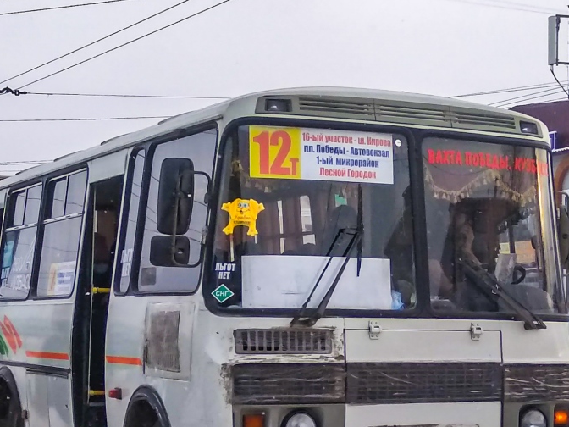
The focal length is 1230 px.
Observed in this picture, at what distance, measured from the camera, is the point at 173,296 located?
7.14 meters

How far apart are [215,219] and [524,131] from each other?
2.12 metres

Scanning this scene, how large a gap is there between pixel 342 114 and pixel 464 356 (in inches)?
61.3

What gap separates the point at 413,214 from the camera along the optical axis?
709cm

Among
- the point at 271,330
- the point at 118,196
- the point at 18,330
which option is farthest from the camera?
the point at 18,330

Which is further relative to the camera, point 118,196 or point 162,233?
point 118,196

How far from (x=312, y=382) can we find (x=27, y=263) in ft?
14.0

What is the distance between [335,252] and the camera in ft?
22.6

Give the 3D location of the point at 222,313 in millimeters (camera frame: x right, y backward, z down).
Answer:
(-338, -6654, 544)

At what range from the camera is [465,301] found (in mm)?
7128

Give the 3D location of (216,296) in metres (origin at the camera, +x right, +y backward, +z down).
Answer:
(-0.37, -6.70, 0.46)

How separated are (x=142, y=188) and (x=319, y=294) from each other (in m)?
1.78

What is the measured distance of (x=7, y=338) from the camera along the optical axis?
10.5 metres

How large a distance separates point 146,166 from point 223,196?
1.33 meters

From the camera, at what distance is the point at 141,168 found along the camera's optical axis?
8.11 metres

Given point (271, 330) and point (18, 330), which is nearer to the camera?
point (271, 330)

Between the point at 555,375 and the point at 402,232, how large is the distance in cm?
128

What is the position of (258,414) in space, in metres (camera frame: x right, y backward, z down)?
(-0.14, -6.54, 1.07)

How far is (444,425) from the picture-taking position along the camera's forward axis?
6.90m

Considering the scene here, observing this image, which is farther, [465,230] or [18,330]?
[18,330]

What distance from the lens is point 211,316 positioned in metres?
6.68

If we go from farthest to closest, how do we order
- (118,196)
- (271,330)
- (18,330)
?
(18,330) → (118,196) → (271,330)

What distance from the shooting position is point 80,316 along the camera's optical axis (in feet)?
28.9
